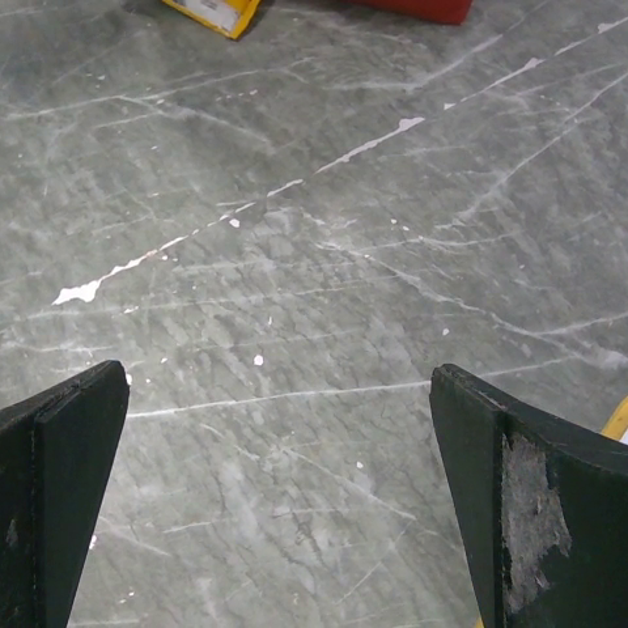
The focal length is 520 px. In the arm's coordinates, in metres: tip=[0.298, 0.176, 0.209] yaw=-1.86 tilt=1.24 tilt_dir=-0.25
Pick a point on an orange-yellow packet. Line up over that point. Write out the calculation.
Orange-yellow packet: pixel (230, 25)
Spot straight below the gripper: (322, 443)
Gap right in the image ~ -0.078 m
Gap up in the image ~ 0.367 m
Image right, in the arm's axes = (cos(yaw), sin(yaw)) = (cos(-1.86), sin(-1.86)) = (-0.285, -0.958)
Image up, in the arm's axes = (-sin(yaw), cos(yaw)) = (0.958, -0.285)
Move = gap right * image right + gap up * image up = -0.078 * (-0.285, -0.958) + 0.367 * (0.958, -0.285) = (0.374, -0.030) m
New position = tip + move = (0.298, 0.176) + (0.374, -0.030) = (0.672, 0.146) m
Length of the move = sqrt(0.374**2 + (-0.030)**2) = 0.375 m
Lined up before moving (within 0.02 m)? 0.375 >= 0.02, so no
